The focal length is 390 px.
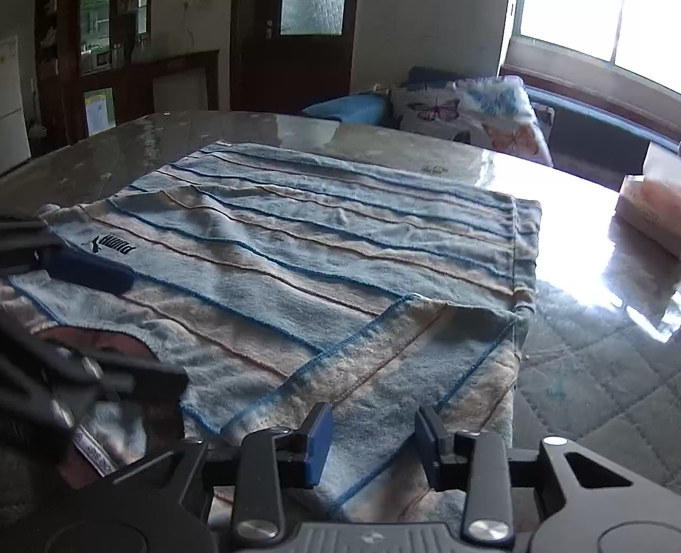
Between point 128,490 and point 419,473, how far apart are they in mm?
115

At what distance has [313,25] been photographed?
7.217 feet

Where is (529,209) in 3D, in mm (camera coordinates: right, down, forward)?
(194, -74, 372)

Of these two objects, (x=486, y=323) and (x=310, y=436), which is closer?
(x=310, y=436)

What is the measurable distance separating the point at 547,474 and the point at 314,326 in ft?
0.516

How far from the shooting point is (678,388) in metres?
0.181

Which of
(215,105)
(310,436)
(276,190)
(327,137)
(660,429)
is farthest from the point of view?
(215,105)

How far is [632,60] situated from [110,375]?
9.582ft

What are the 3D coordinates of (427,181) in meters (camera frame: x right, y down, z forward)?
(0.092, -0.104, 0.412)

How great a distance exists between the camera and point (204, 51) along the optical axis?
219.2cm

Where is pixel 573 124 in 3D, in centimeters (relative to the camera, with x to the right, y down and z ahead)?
(103.1, -72.7, 146.9)

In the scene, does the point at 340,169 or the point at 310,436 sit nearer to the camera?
the point at 310,436

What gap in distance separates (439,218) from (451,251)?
0.060 metres

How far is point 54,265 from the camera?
17.2 centimetres

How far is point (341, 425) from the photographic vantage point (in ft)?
0.523

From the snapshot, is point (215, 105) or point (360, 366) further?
point (215, 105)

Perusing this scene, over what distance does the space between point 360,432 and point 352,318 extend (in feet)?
0.251

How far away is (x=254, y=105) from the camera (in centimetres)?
249.0

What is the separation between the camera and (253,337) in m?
0.204

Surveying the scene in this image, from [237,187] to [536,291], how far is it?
0.302 meters

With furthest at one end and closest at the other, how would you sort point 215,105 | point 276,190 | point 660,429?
point 215,105 > point 276,190 > point 660,429

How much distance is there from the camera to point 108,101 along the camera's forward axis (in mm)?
3510

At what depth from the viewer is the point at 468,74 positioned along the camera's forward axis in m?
1.720
